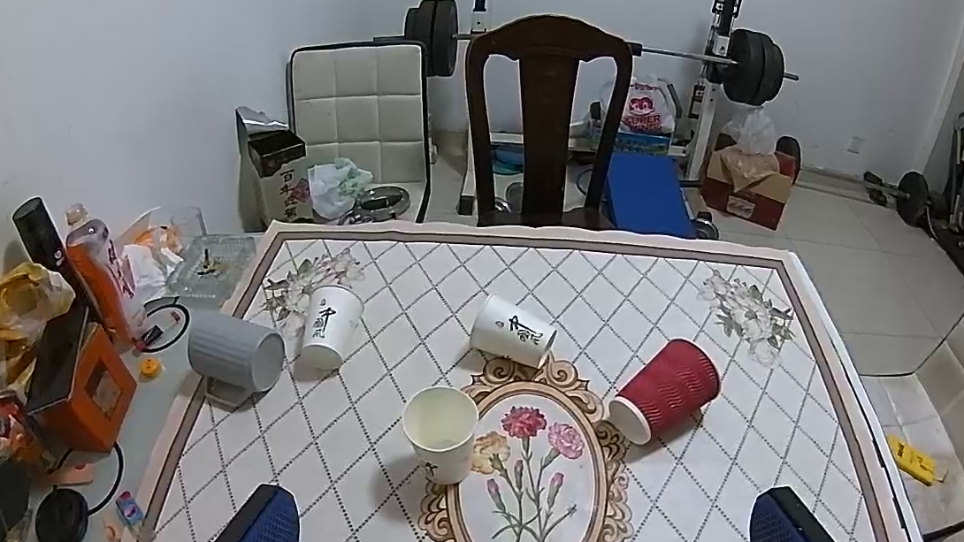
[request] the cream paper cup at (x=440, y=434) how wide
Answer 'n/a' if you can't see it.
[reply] Close to 7.1 cm.
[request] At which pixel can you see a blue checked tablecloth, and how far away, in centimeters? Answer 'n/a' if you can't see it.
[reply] n/a
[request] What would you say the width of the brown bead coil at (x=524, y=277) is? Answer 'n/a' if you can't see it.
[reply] n/a
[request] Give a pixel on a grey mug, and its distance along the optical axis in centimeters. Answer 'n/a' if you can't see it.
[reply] (x=234, y=353), 57.6 cm
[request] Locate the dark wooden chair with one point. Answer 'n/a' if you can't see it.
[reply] (x=546, y=123)
